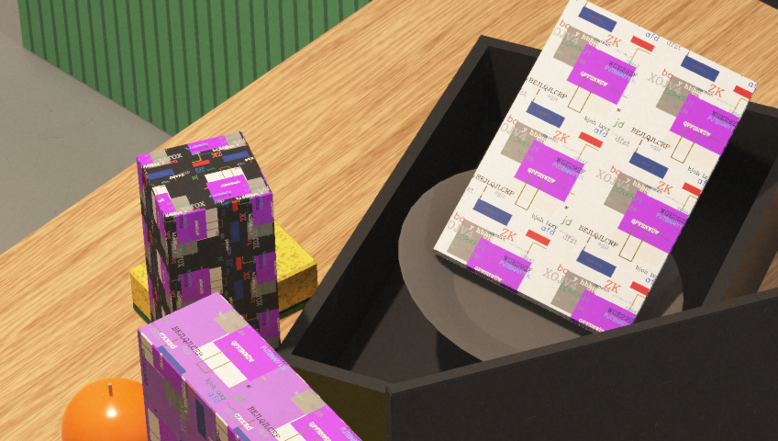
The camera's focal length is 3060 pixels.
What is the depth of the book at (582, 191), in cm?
221.7
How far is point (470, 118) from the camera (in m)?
2.303
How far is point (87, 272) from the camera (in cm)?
222.9
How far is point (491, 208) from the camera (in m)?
2.117
